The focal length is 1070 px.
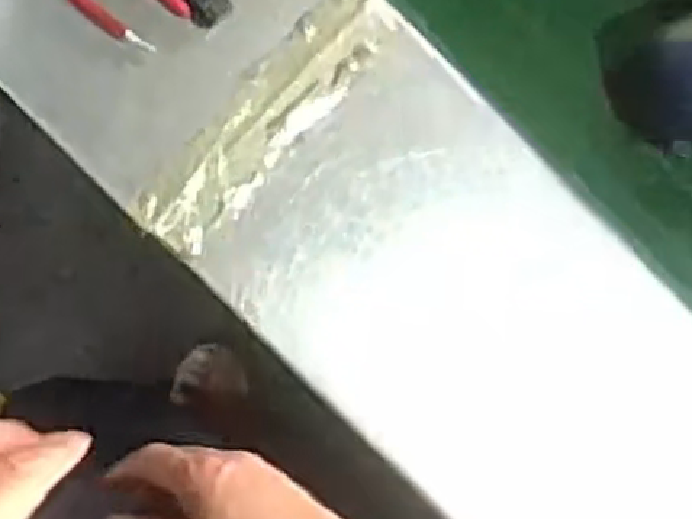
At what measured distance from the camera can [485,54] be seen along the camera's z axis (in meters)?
0.843

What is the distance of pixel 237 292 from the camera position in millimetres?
709

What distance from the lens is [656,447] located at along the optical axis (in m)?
0.809

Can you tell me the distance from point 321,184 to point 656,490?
1.086 feet

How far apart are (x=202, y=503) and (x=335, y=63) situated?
31.8cm

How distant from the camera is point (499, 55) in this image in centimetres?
83.6

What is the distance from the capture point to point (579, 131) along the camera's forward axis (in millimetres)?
834

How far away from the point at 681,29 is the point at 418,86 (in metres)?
0.214

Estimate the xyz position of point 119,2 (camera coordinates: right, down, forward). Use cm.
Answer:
(-15.0, -17.1, 68.5)

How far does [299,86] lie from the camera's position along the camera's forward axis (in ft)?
2.320

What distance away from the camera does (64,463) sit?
15.86 inches

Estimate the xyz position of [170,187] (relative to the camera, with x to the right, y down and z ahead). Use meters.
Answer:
(-0.115, -0.047, 0.687)

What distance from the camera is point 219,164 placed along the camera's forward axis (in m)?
0.695

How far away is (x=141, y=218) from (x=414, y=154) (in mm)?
189

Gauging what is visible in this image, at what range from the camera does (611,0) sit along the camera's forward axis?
812 mm

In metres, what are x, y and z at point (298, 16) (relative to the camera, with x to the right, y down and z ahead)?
(-0.034, -0.166, 0.720)
